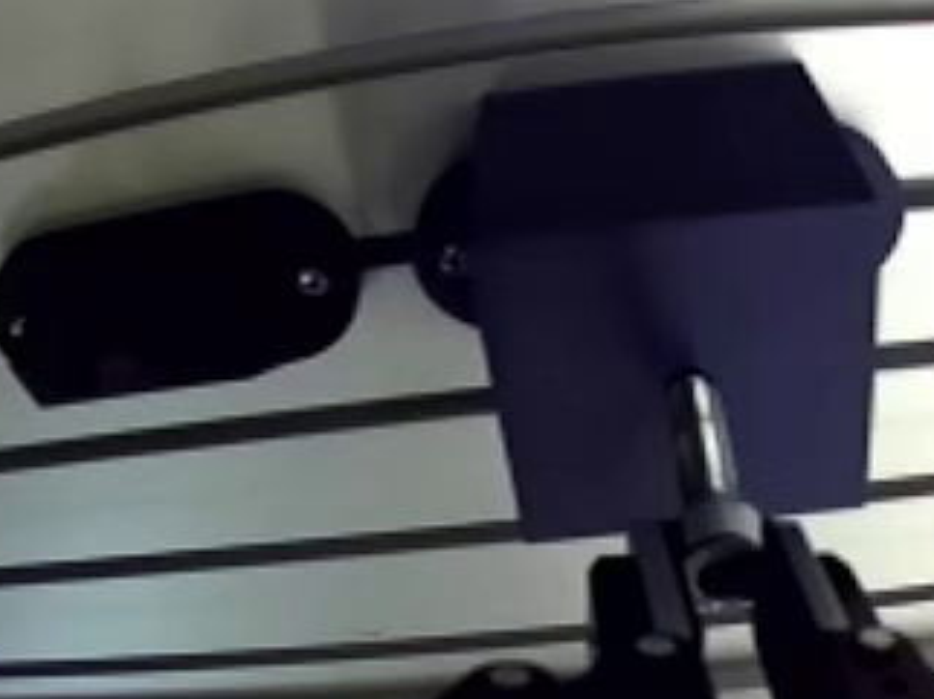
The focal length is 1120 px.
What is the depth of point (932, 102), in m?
0.242
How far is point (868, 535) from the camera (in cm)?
33.5
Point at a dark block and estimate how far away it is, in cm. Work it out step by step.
Pixel: (645, 250)
Edge pixels: (469, 321), (876, 277)
Size in pixels = √((876 − 469)² + (321 − 277)²) = 409 px
Real size ≈ 7.5 cm
Distance = focal length × real size ÷ size in pixels = 1120 × 7.5 ÷ 409 = 20.5 cm
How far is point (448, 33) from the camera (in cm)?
24.1
